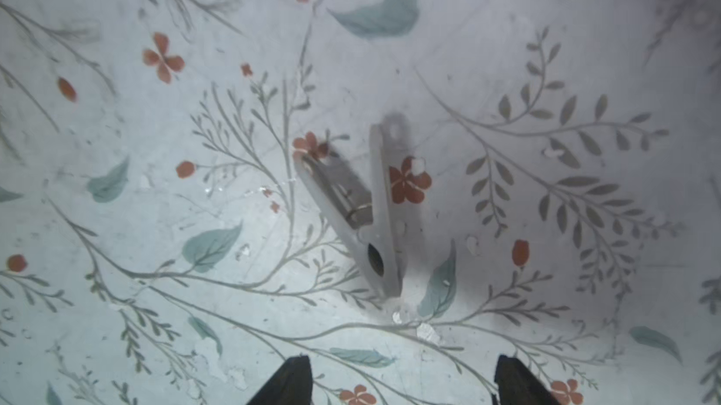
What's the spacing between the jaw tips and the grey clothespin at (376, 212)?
My estimate: 0.052 meters.
